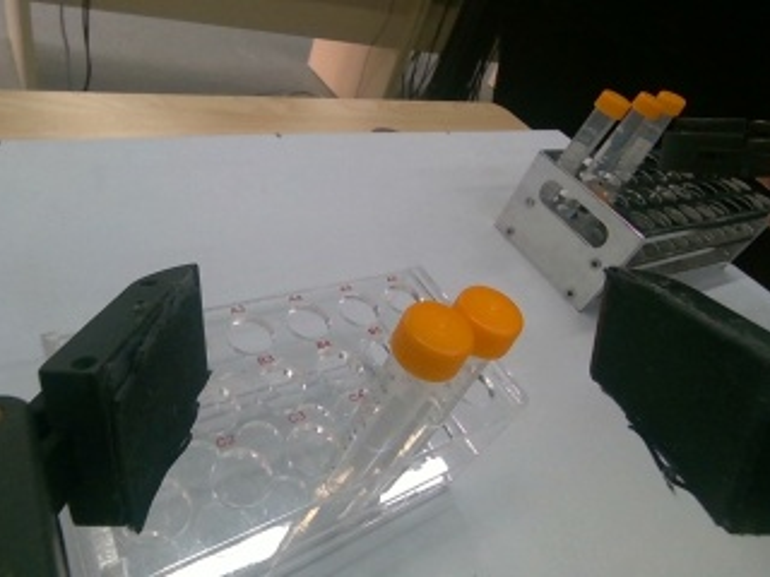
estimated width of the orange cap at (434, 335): 19mm
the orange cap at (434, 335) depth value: 138mm
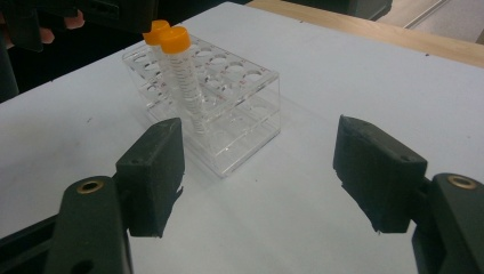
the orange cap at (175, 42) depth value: 166mm
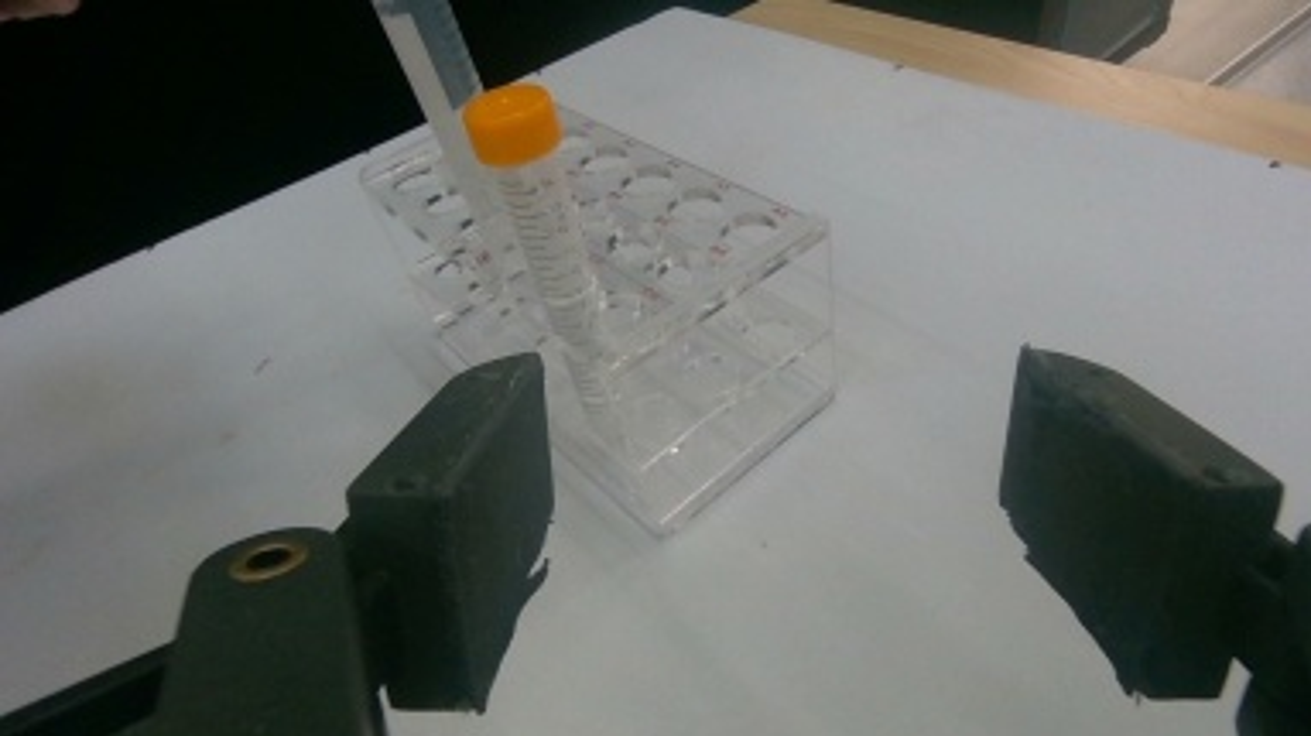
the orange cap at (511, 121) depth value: 164mm
